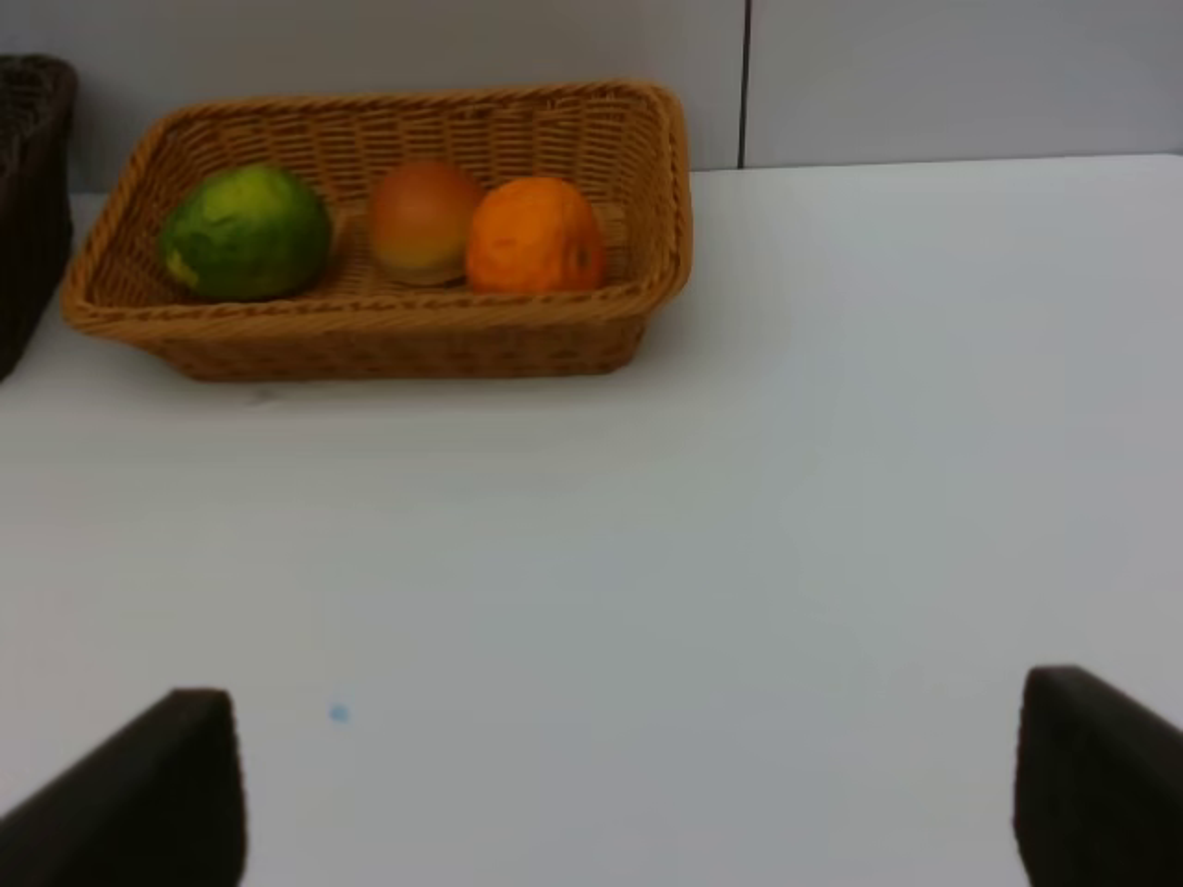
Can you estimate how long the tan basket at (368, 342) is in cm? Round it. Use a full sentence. The real-world length of the tan basket at (368, 342) comes to approximately 30 cm.
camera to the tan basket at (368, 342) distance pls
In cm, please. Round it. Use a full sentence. Measured from the camera, the tan basket at (368, 342) is 54 cm away.
